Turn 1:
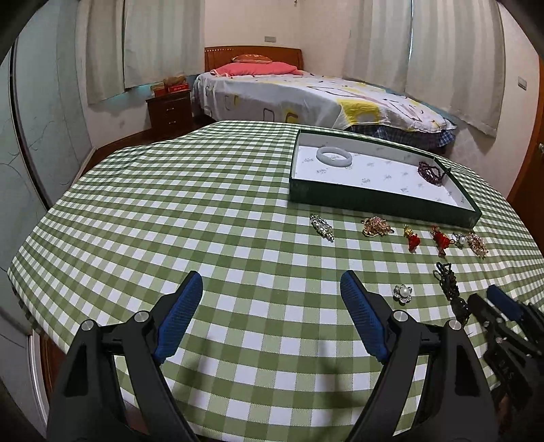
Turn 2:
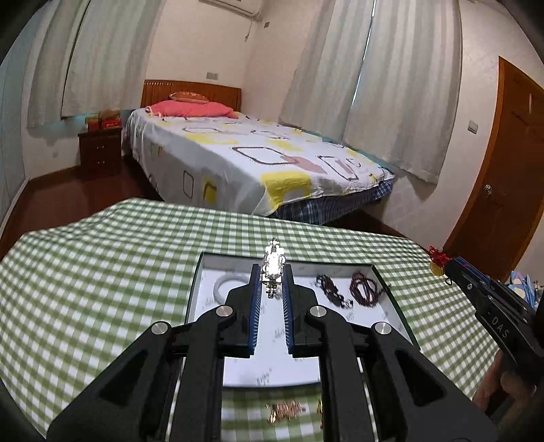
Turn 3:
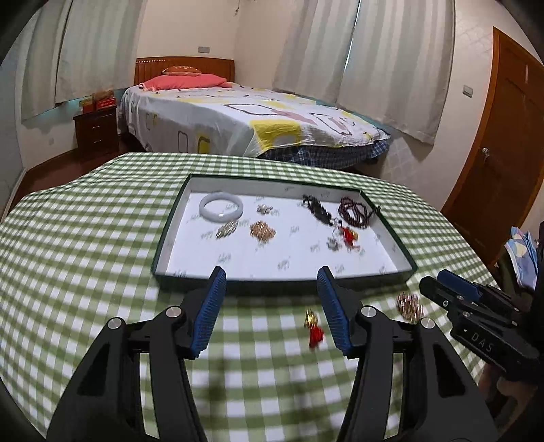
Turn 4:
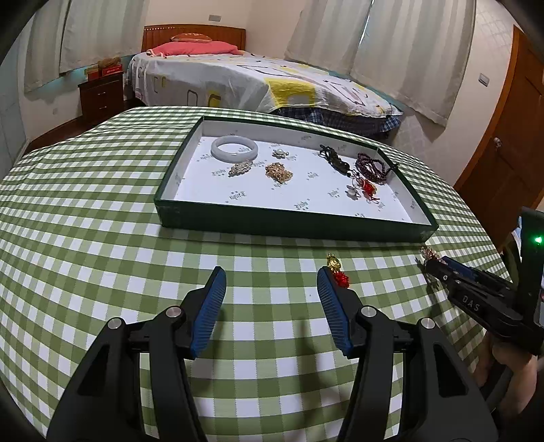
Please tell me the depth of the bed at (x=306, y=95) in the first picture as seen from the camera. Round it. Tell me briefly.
Estimated at 26 inches.
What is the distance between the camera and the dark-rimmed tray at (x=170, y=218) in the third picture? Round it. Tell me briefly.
Close to 10 inches.
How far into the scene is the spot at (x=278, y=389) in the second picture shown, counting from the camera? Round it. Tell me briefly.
That's 8 inches.
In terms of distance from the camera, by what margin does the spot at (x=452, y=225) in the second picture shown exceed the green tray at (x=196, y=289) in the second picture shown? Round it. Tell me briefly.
That's about 39 inches.
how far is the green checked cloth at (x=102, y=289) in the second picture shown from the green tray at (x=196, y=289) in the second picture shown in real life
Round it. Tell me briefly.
6 inches
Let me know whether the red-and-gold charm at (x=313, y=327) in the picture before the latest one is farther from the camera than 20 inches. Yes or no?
No.
